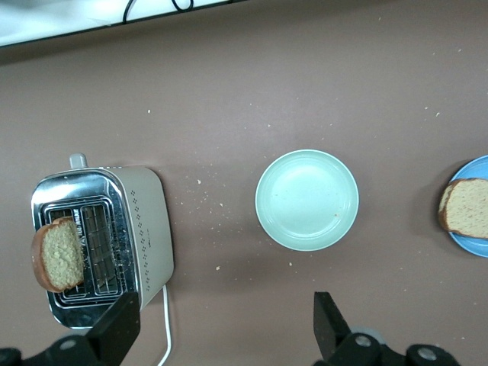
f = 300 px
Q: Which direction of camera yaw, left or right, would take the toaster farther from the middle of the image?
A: right
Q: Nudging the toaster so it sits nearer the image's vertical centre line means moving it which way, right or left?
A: right
